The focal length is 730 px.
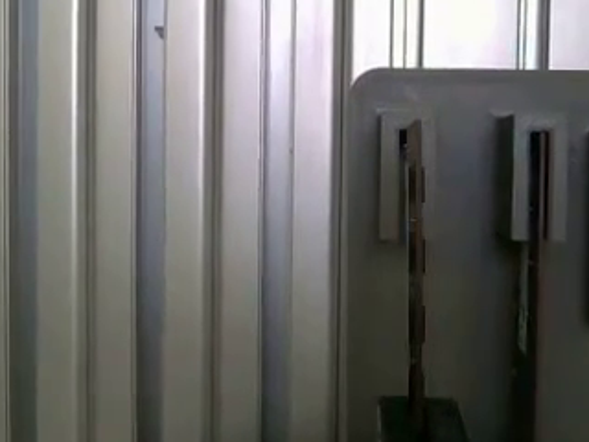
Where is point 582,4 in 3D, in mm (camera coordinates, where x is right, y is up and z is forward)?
(89, 67, 215)

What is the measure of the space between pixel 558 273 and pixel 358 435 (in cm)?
7.9

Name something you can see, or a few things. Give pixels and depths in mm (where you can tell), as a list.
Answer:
- ram (415, 244)
- table slats (52, 205): 234 mm

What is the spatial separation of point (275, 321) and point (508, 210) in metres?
0.08

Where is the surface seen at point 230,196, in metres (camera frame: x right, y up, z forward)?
(-0.019, 0.008, 0.229)

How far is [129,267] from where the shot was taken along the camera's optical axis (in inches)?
9.18

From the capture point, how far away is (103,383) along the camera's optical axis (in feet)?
0.78

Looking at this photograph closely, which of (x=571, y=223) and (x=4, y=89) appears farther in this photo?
(x=4, y=89)

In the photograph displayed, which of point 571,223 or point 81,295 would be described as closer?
point 571,223

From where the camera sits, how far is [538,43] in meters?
0.22

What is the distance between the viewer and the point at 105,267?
9.21 inches

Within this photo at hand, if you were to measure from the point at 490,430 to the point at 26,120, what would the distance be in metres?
0.17

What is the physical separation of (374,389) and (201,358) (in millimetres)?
55

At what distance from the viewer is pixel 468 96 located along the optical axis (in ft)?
0.70

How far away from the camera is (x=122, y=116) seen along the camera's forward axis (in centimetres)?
23.0

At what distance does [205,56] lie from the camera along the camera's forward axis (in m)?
0.23

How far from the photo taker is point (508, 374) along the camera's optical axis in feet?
0.72

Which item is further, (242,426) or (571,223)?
(242,426)
